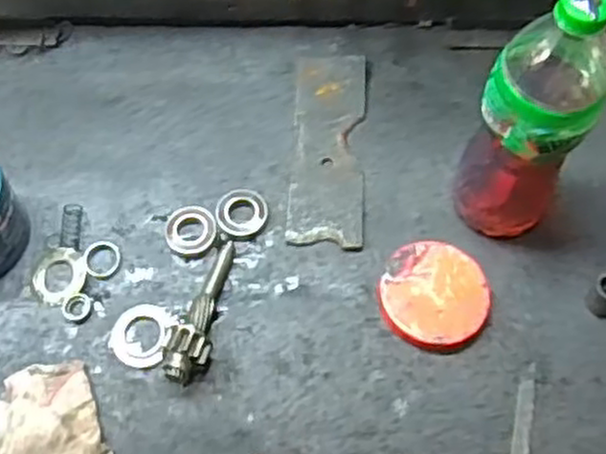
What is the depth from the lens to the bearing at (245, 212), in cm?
68.2
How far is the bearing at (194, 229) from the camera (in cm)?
67.3
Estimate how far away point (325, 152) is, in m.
0.715
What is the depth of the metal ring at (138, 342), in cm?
62.2
